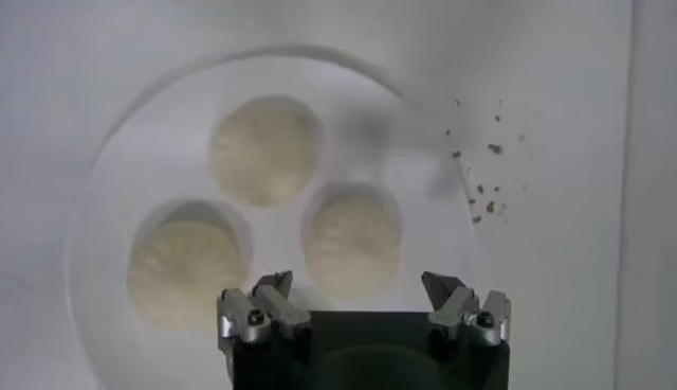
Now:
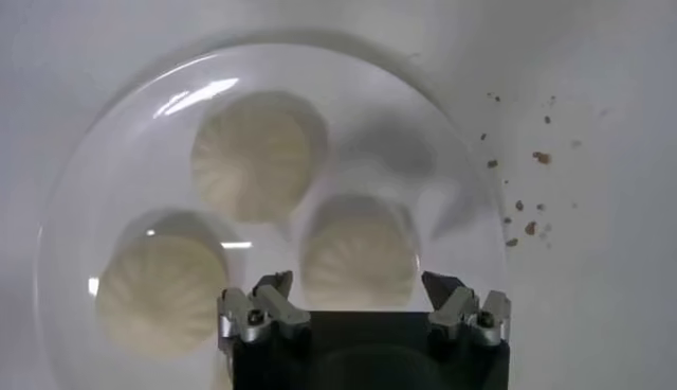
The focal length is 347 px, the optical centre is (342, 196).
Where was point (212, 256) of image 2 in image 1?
[226, 237]
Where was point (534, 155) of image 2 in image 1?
[489, 146]
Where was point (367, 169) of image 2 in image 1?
[356, 159]
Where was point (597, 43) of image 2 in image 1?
[531, 58]
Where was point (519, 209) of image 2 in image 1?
[481, 191]
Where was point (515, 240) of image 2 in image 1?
[479, 217]
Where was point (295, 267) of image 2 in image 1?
[298, 246]
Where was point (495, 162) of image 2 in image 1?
[459, 153]
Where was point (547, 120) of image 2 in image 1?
[497, 119]
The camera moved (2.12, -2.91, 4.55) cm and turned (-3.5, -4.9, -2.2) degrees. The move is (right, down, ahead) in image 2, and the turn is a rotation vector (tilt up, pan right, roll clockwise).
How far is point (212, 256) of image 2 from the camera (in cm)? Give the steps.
In image 1: (226, 237)
Lens distortion: small
With the camera's turn undone = (226, 237) rotated by (3.5, 4.9, 2.2) degrees = (258, 211)
Shift in x = 258 - 212 = 46 px
Pixels from centre = 258 - 342 = -84 px
Depth = (focal length * move right - pixels from centre * move ahead) / shift = (347 * 2.12 - (-84) * 4.55) / 46 = (735.64 - (-382.2)) / 46 = 1117.84 / 46 = 24.3 cm
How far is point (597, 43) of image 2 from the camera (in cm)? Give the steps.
In image 1: (531, 58)
Lens distortion: small
With the camera's turn undone = (531, 58) rotated by (3.5, 4.9, 2.2) degrees = (584, 33)
Shift in x = 584 - 597 = -13 px
Pixels from centre = 584 - 342 = 242 px
Depth = (focal length * move right - pixels from centre * move ahead) / shift = (347 * 2.12 - 242 * 4.55) / (-13) = (735.64 - 1101.1) / (-13) = -365.46 / (-13) = 28.1 cm
